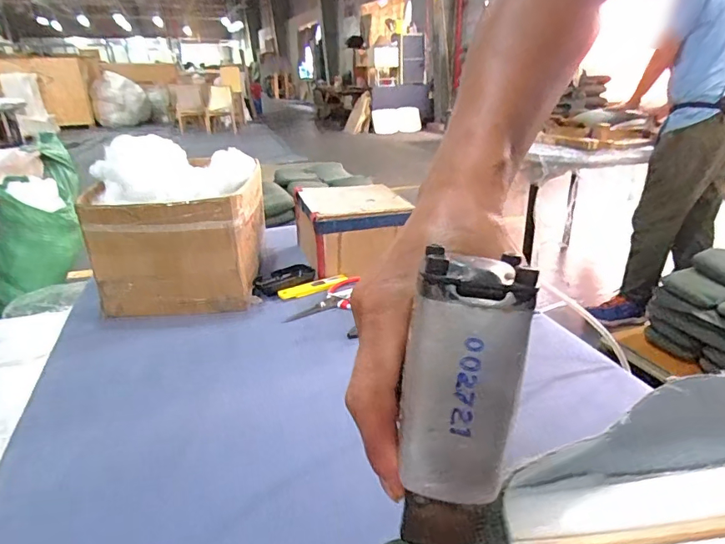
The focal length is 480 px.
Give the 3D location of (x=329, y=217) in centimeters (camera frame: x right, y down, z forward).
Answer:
(-6.2, -10.0, 87.4)

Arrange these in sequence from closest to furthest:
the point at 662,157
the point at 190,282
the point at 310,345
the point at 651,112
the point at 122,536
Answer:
the point at 122,536 < the point at 310,345 < the point at 190,282 < the point at 662,157 < the point at 651,112

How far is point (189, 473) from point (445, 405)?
388 mm

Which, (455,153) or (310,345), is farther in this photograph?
(310,345)

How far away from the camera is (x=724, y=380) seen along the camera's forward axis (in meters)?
0.232

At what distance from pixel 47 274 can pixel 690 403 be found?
2213 mm

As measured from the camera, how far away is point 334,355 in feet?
2.220

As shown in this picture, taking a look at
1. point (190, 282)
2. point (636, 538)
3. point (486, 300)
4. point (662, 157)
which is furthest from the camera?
point (662, 157)

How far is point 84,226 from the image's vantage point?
0.721m

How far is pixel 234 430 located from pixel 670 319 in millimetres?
1672

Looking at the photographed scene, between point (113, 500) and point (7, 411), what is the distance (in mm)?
1076

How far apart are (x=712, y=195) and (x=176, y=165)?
2192 mm

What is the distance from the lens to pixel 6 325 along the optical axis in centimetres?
174.0

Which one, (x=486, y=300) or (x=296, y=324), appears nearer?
(x=486, y=300)

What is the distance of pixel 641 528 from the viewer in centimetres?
21.2

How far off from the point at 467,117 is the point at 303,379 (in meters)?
0.444

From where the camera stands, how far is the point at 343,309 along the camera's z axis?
0.802m

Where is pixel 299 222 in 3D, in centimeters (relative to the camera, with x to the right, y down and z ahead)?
(-14.1, -10.9, 105.6)

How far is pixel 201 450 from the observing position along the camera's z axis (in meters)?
0.493

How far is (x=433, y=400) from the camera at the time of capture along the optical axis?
0.171m

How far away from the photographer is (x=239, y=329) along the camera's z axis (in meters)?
0.753

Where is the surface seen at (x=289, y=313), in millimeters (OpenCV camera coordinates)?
(-122, 70, 800)

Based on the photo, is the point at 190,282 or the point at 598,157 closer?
the point at 190,282
